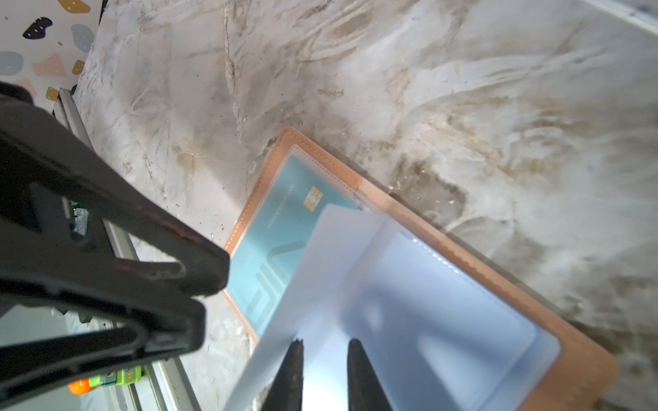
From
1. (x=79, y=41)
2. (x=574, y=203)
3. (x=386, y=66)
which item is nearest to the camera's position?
(x=574, y=203)

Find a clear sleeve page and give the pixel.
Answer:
(304, 288)

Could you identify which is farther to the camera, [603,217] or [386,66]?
[386,66]

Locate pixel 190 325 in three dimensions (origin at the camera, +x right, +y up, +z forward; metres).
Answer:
(-0.036, -0.029, 0.068)

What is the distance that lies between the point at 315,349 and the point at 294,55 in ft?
0.525

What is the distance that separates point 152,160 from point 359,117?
213 millimetres

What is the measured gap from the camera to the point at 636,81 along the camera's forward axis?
0.086 metres

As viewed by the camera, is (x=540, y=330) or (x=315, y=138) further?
(x=315, y=138)

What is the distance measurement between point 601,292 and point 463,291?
1.53 inches

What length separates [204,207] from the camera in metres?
0.196

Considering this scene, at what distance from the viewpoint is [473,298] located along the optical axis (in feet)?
0.326

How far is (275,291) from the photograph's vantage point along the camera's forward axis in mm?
142

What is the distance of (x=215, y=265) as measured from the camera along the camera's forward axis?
87 mm

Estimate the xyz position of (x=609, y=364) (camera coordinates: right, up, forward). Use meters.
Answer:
(0.085, -0.045, 0.081)

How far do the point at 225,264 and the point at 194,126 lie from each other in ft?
0.558

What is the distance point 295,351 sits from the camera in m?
0.086

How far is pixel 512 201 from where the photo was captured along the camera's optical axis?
99mm

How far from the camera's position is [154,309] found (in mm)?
63
